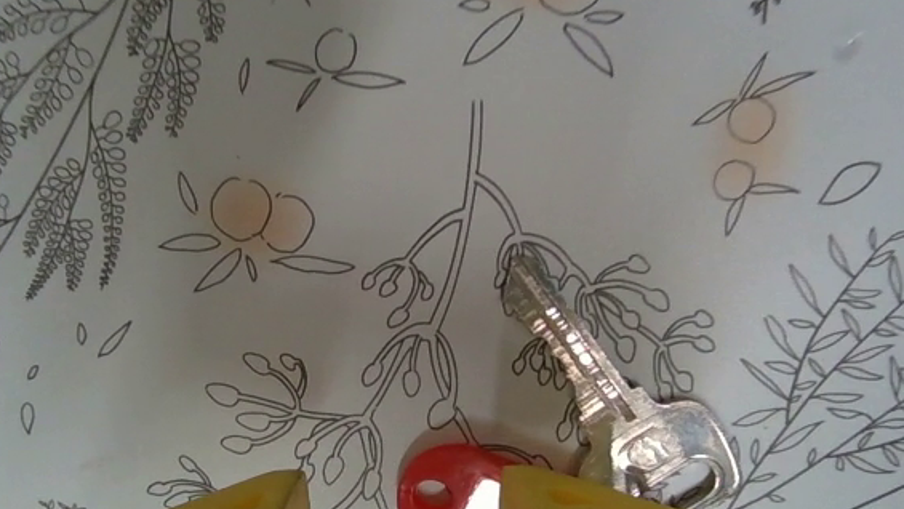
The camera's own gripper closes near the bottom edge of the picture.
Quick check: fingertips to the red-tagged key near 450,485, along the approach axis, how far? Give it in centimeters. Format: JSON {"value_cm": 1.1}
